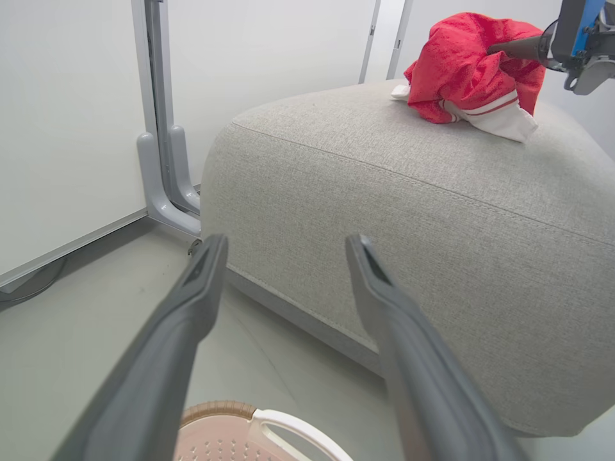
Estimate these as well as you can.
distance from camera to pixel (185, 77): 0.643 metres.
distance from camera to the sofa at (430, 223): 0.307 metres.
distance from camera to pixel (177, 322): 0.073 metres.
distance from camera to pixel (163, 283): 0.608 metres.
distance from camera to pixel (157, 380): 0.061 metres.
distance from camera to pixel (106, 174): 0.566 metres.
